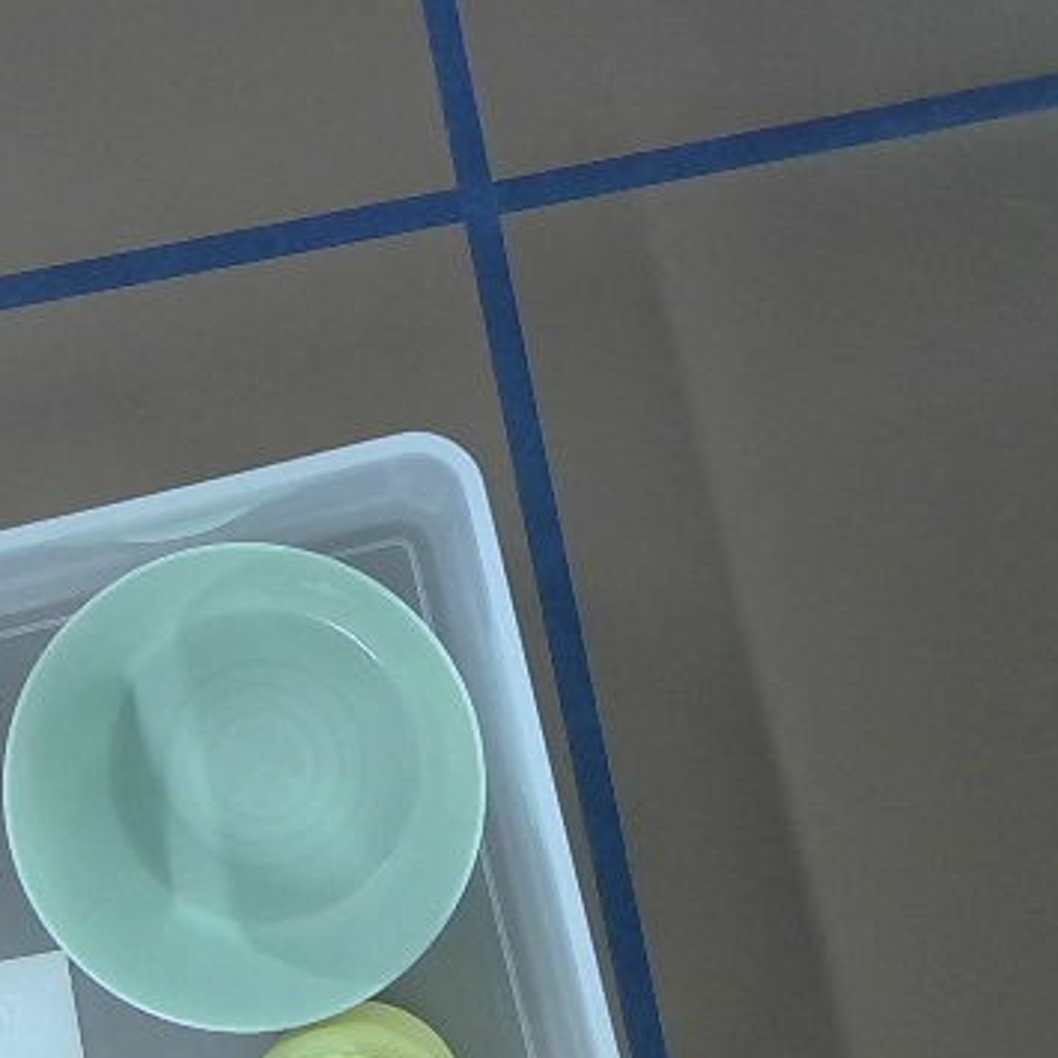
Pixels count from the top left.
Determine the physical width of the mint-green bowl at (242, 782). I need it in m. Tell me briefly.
0.120 m
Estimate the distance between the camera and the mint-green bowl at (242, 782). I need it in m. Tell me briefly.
0.384 m or so.
